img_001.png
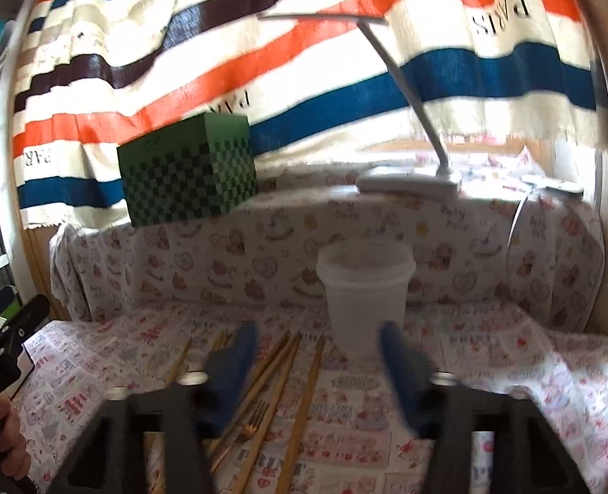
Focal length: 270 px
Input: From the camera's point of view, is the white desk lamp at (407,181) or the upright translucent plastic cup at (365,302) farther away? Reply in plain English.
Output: When the upright translucent plastic cup at (365,302) and the white desk lamp at (407,181) are compared by camera distance, the farther is the white desk lamp.
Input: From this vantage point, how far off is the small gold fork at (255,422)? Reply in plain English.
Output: From where the picture was taken, the small gold fork at (255,422) is about 19.0 cm away.
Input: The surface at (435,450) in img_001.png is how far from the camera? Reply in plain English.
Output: The camera is separated from the surface at (435,450) in img_001.png by 4.6 cm.
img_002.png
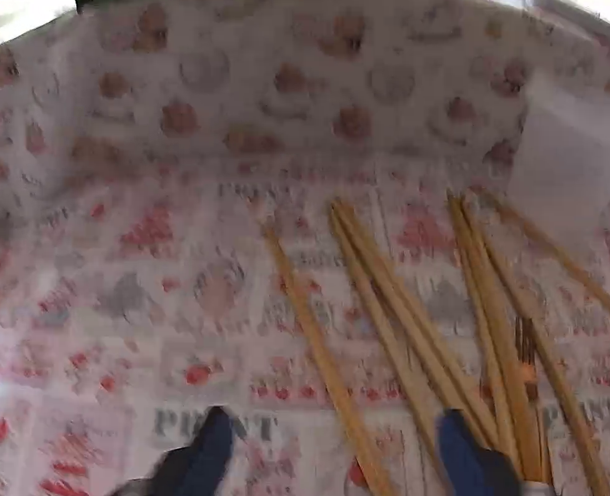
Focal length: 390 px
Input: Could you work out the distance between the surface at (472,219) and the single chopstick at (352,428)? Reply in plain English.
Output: The real-world distance between the surface at (472,219) and the single chopstick at (352,428) is approximately 16.7 cm.
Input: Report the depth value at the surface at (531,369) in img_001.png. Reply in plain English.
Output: Measured from the camera, the surface at (531,369) in img_001.png is 17.5 cm away.
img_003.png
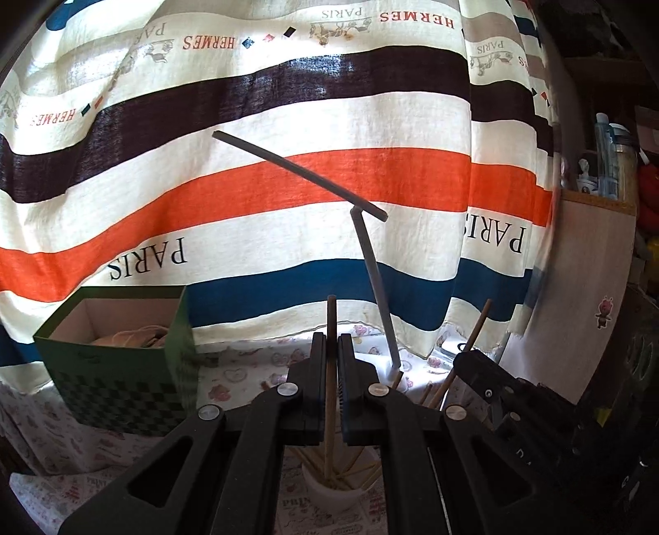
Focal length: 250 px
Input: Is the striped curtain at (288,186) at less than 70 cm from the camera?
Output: yep
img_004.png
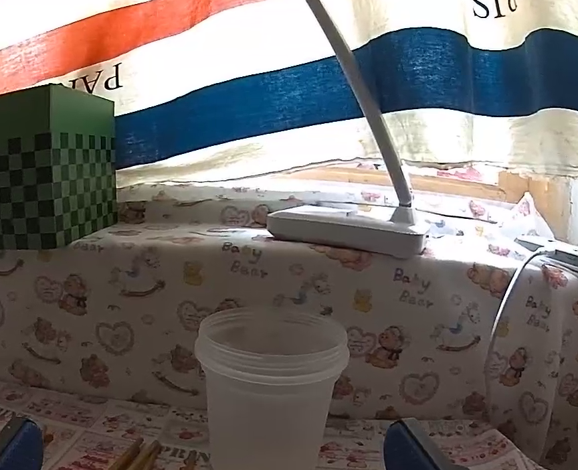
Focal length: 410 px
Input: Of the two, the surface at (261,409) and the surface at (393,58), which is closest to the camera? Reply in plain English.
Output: Of the surface at (261,409) and the surface at (393,58), the one in front from the camera's view is the surface at (261,409).
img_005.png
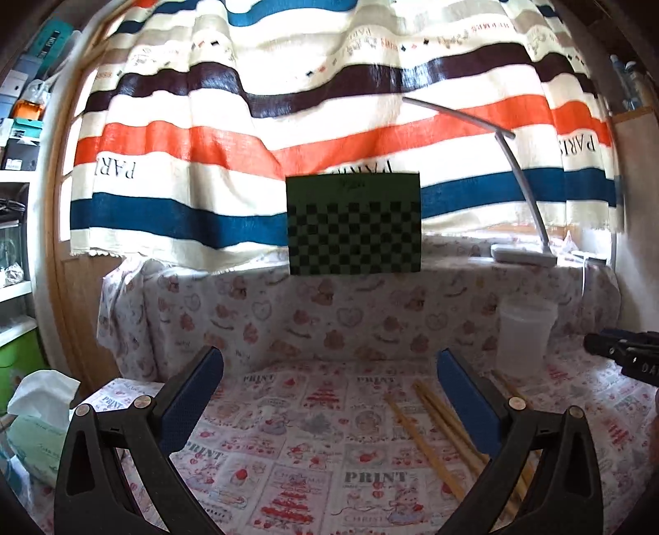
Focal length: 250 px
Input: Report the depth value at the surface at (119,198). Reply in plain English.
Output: The surface at (119,198) is at a depth of 33.0 cm.
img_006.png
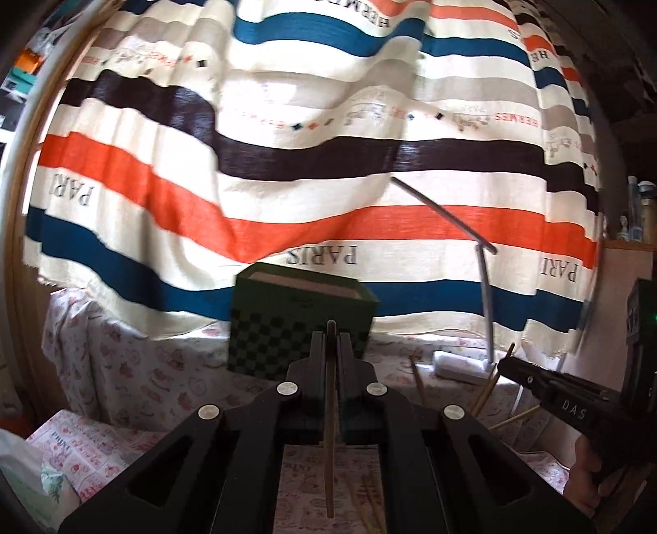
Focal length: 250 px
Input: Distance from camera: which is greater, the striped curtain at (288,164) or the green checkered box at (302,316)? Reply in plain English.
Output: From the camera's viewpoint, the farther of the striped curtain at (288,164) and the green checkered box at (302,316) is the striped curtain.
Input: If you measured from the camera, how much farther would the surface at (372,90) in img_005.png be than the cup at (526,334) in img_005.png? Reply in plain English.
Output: The distance from the camera to the surface at (372,90) in img_005.png exceeds that to the cup at (526,334) in img_005.png by 9.2 cm.
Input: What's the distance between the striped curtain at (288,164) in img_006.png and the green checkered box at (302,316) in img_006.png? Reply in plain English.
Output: As the crow flies, the striped curtain at (288,164) in img_006.png to the green checkered box at (302,316) in img_006.png is 21.2 cm.
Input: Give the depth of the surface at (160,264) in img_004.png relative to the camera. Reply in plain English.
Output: The camera sees the surface at (160,264) in img_004.png at a depth of 30.2 cm.
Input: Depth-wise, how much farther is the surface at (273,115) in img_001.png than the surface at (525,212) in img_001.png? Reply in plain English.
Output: The depth of the surface at (273,115) in img_001.png minus the depth of the surface at (525,212) in img_001.png comes out to 15.3 cm.
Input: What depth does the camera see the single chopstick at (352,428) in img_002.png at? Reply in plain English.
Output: The camera sees the single chopstick at (352,428) in img_002.png at a depth of 14.0 cm.
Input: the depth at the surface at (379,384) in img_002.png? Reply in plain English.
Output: From where the picture was taken, the surface at (379,384) in img_002.png is about 15.5 cm away.
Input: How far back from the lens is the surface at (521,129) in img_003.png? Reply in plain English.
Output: The camera sees the surface at (521,129) in img_003.png at a depth of 20.5 cm.
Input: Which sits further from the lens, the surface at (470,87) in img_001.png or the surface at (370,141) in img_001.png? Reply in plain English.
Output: Given the surface at (370,141) in img_001.png and the surface at (470,87) in img_001.png, the farther one from the lens is the surface at (370,141) in img_001.png.
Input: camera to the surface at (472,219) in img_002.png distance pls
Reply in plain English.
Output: Looking through the camera, the surface at (472,219) in img_002.png is about 24.2 cm away.
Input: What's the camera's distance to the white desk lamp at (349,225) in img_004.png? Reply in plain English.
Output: From where the picture was taken, the white desk lamp at (349,225) in img_004.png is about 30.8 cm away.
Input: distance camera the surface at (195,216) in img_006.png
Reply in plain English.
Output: The surface at (195,216) in img_006.png has a depth from the camera of 29.9 cm.
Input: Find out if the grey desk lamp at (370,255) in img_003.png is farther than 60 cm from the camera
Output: nope
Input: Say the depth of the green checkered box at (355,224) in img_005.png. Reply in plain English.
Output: The green checkered box at (355,224) in img_005.png sits 30.8 cm from the camera.
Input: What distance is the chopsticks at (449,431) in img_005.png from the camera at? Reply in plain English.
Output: The chopsticks at (449,431) in img_005.png has a depth from the camera of 20.0 cm.
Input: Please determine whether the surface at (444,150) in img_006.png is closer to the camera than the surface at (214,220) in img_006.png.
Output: nope
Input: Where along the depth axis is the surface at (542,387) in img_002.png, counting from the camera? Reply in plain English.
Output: The distance from the camera to the surface at (542,387) in img_002.png is 15.1 cm.
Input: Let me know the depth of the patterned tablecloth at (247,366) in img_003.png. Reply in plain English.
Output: The camera depth at the patterned tablecloth at (247,366) in img_003.png is 34.3 cm.
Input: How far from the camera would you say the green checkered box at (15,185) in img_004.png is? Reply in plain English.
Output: Along the camera's viewing axis, the green checkered box at (15,185) in img_004.png is 26.7 cm out.
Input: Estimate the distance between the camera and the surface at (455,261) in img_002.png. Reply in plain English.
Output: The range from the camera to the surface at (455,261) in img_002.png is 21.3 cm.
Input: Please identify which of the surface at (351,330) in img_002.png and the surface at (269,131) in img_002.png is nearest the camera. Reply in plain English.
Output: Comparing the surface at (351,330) in img_002.png and the surface at (269,131) in img_002.png, the smaller distance from the camera belongs to the surface at (351,330) in img_002.png.
